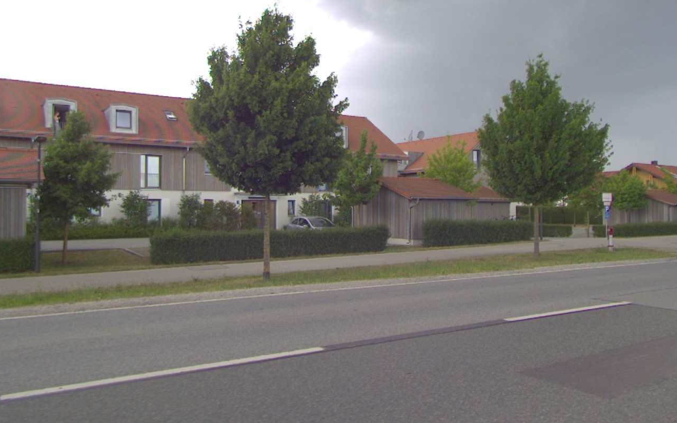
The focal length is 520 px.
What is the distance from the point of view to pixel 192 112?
43.5ft

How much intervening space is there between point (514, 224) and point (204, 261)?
734 inches

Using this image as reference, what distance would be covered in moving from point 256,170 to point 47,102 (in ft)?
77.4

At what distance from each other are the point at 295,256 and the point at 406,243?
28.0 ft

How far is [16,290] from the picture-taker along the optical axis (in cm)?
1210

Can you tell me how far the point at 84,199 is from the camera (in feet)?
63.3

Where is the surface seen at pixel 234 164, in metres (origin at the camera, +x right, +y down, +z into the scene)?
(-2.62, -1.13, 12.78)

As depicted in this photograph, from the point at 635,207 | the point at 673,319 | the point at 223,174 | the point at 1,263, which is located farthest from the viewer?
the point at 635,207

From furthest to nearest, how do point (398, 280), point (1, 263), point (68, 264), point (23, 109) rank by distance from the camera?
1. point (23, 109)
2. point (68, 264)
3. point (1, 263)
4. point (398, 280)

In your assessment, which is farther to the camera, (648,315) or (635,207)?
(635,207)

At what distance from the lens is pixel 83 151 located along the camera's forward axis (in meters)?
19.4

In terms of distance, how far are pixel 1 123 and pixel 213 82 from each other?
71.9 feet

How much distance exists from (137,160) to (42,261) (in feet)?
51.8

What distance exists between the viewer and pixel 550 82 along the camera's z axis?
21.0 m

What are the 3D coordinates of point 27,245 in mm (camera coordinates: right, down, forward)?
(-9991, 1080, 15687)

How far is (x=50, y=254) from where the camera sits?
69.2 feet

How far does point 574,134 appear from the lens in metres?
19.4

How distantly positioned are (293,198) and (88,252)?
19619mm

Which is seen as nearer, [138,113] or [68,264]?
[68,264]

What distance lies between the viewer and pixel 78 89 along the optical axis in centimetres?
3456

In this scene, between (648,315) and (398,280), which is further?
(398,280)

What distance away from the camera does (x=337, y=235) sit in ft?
75.1

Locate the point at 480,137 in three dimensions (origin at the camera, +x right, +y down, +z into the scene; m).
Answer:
(5.67, -2.91, 21.62)
